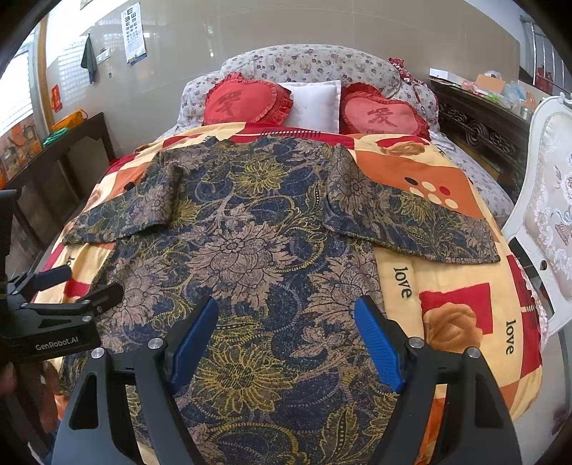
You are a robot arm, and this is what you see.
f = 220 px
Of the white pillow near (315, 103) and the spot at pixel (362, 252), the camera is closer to the spot at pixel (362, 252).
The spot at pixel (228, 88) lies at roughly 76 centimetres from the camera.
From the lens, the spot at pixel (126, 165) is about 48 centimetres away.
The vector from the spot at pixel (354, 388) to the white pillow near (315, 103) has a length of 92 centimetres.
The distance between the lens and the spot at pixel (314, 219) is 32 centimetres.
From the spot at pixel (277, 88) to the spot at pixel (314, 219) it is 68 centimetres.
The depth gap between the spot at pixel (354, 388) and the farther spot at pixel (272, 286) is 9 centimetres.
